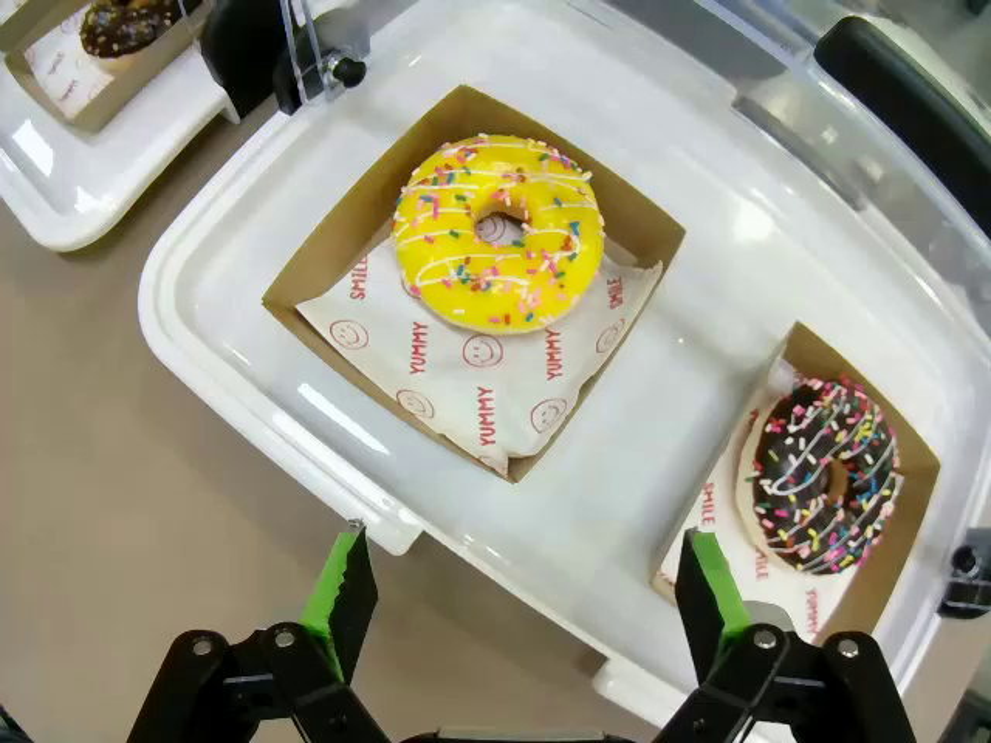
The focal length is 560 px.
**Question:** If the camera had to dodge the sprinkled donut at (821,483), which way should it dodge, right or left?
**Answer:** Left

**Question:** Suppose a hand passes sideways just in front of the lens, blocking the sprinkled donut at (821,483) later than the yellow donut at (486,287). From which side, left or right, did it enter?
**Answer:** Left

